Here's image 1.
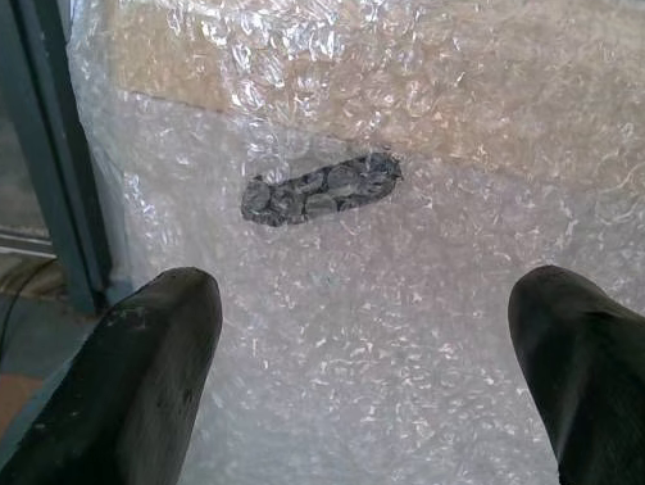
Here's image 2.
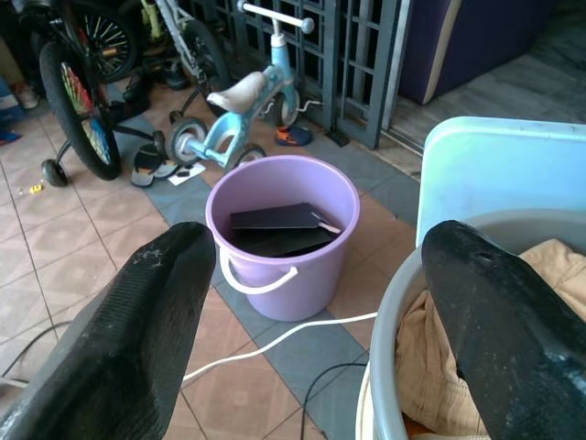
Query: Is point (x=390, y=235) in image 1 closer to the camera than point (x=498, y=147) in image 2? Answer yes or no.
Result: yes
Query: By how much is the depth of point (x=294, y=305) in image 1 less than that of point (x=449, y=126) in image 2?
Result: 169 mm
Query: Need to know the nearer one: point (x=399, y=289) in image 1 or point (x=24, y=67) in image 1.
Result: point (x=399, y=289) in image 1
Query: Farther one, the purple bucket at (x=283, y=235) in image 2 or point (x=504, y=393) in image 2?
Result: the purple bucket at (x=283, y=235) in image 2
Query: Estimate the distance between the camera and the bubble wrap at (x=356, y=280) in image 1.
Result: 183 mm
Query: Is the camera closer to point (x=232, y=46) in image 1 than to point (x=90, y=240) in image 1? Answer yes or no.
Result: yes
